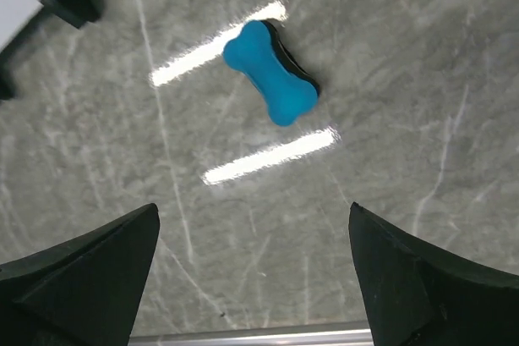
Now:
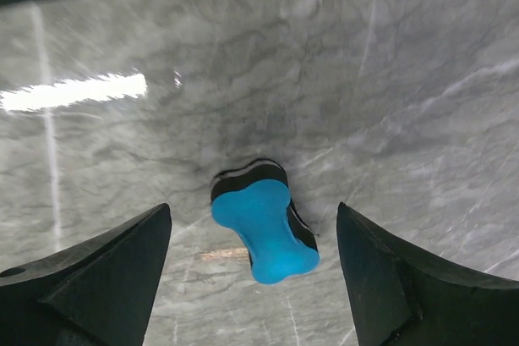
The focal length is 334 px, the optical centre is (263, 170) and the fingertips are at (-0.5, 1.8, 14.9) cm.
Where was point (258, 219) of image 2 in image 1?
[254, 56]
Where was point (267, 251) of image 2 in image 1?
[271, 87]
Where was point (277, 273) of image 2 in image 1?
[288, 112]
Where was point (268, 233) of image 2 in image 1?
[265, 68]
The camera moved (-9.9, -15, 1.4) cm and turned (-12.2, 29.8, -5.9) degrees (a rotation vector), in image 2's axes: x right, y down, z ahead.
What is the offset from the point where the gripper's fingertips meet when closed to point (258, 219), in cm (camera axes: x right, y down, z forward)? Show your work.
Match in image 1: (254, 56)
Lens distortion: small
With the camera's turn undone = (254, 56) rotated by (12.2, -29.8, 5.9) degrees = (67, -72)
Disparity in y = -72 - 219 = -291 px
Pixels from centre = -72 - 170 = -242 px
Depth = (focal length × move down - pixels from centre × move ahead) / disparity = (334 × (-15) - (-242) × 1.4) / (-291) = (-5010 - (-338.8)) / (-291) = -4671.2 / (-291) = 16.1 cm
Right of the camera = (x - centre x) × depth / focal length = (258 - 263) × 16.1 / 334 = -0.2 cm
Down from the camera = (y - centre y) × depth / focal length = (219 - 170) × 16.1 / 334 = 2.4 cm
From the fingertips = (right, down, depth) - fingertips = (-0.2, 2.4, 16.1) - (-0.5, 1.8, 14.9) = (0.3, 0.6, 1.2) cm
Between the fingers? maybe
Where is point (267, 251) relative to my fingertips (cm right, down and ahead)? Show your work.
Match in image 1: (271, 87)
Lens distortion: small
With the camera's turn undone = (271, 87) rotated by (12.2, -29.8, 5.9) degrees = (89, -22)
Disparity in y = -22 - 251 = -273 px
Pixels from centre = -22 - 170 = -192 px
Depth = (focal length × move down - pixels from centre × move ahead) / disparity = (334 × (-15) - (-192) × 1.4) / (-273) = (-5010 - (-268.8)) / (-273) = -4741.2 / (-273) = 17.4 cm
Right of the camera = (x - centre x) × depth / focal length = (267 - 263) × 17.4 / 334 = 0.2 cm
Down from the camera = (y - centre y) × depth / focal length = (251 - 170) × 17.4 / 334 = 4.2 cm
From the fingertips = (right, down, depth) - fingertips = (0.2, 4.2, 17.4) - (-0.5, 1.8, 14.9) = (0.7, 2.4, 2.5) cm
Between the fingers? no
